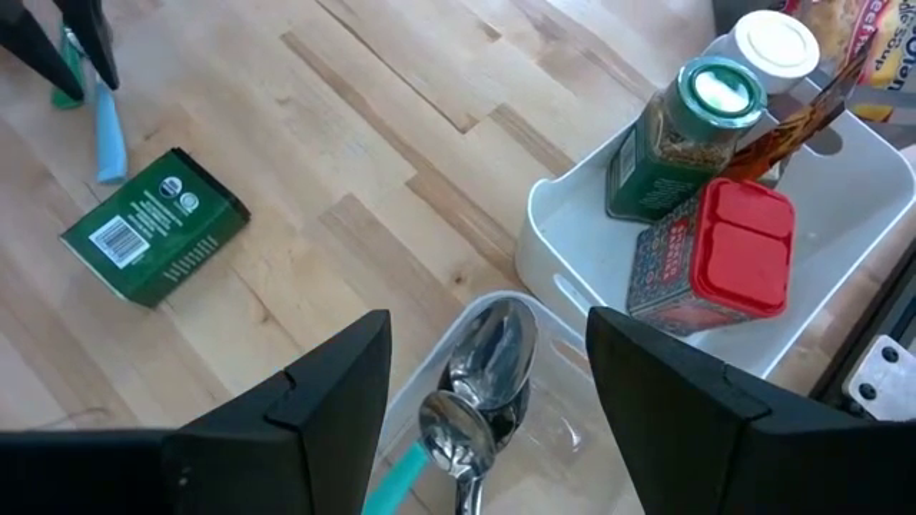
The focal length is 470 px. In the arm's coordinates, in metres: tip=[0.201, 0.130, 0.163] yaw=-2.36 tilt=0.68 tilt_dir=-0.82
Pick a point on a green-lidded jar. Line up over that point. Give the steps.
Green-lidded jar: pixel (676, 150)
Going straight down, the gripper lands at: (473, 370)
Error right in the picture ≈ 0.105 m
Error up in the picture ≈ 0.109 m
Picture right, in the arm's axes = (cos(yaw), sin(yaw)) = (cos(-2.36), sin(-2.36)) = (-0.710, -0.704)
Picture up, in the arm's axes = (-sin(yaw), cos(yaw)) = (0.704, -0.710)
Move = error right · picture right + error up · picture up = 0.105 · (-0.710, -0.704) + 0.109 · (0.704, -0.710) = (0.002, -0.151) m
Target = tip + move = (0.201, 0.130) + (0.002, -0.151) = (0.203, -0.021) m
Distance to move = √(0.002² + (-0.151)²) = 0.151 m
Already lined up (within 0.02 m)? 0.151 ≥ 0.02, so no
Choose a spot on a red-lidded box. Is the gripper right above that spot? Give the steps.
Red-lidded box: pixel (713, 252)
Going straight down, the gripper lands at: (473, 370)
Error right in the picture ≈ 0.114 m
Error up in the picture ≈ 0.053 m
Picture right, in the arm's axes = (cos(yaw), sin(yaw)) = (cos(-2.36), sin(-2.36)) = (-0.710, -0.704)
Picture up, in the arm's axes = (-sin(yaw), cos(yaw)) = (0.704, -0.710)
Move = error right · picture right + error up · picture up = 0.114 · (-0.710, -0.704) + 0.053 · (0.704, -0.710) = (-0.044, -0.118) m
Target = tip + move = (0.201, 0.130) + (-0.044, -0.118) = (0.157, 0.012) m
Distance to move = √((-0.044)² + (-0.118)²) = 0.126 m
Lined up (within 0.02 m)? 0.126 ≥ 0.02, so no
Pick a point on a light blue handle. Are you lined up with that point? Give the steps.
Light blue handle: pixel (109, 136)
Going straight down, the gripper lands at: (473, 370)
Error right in the picture ≈ -0.235 m
Error up in the picture ≈ 0.152 m
Picture right, in the arm's axes = (cos(yaw), sin(yaw)) = (cos(-2.36), sin(-2.36)) = (-0.710, -0.704)
Picture up, in the arm's axes = (-sin(yaw), cos(yaw)) = (0.704, -0.710)
Move = error right · picture right + error up · picture up = -0.235 · (-0.710, -0.704) + 0.152 · (0.704, -0.710) = (0.274, 0.058) m
Target = tip + move = (0.201, 0.130) + (0.274, 0.058) = (0.475, 0.188) m
Distance to move = √(0.274² + 0.058²) = 0.280 m
Lined up (within 0.02 m)? 0.280 ≥ 0.02, so no
